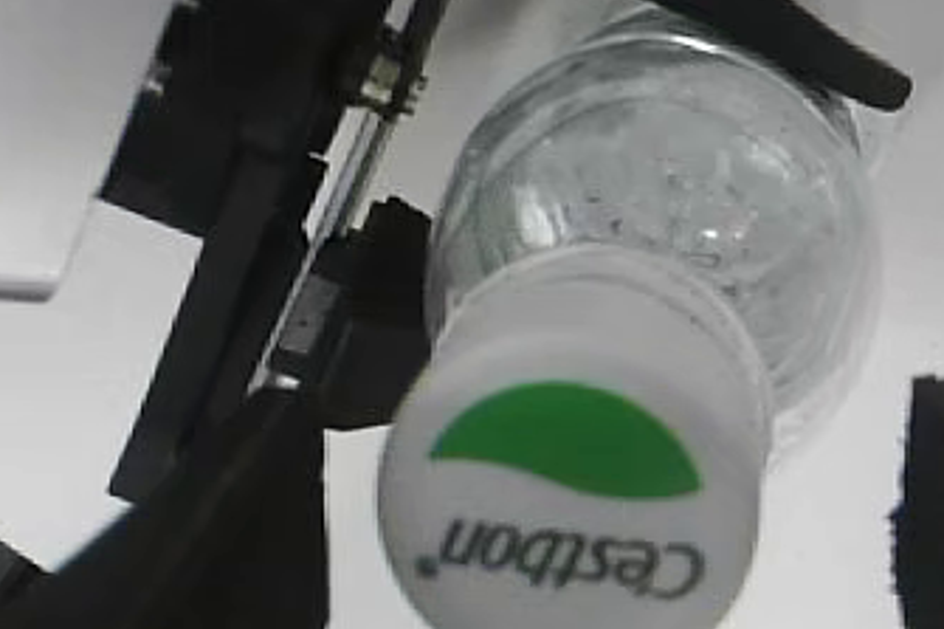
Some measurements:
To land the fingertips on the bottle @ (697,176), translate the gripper 1.1 cm to the right, 0.7 cm up and 5.2 cm forward.
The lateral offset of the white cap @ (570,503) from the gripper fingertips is 0.4 cm to the left.
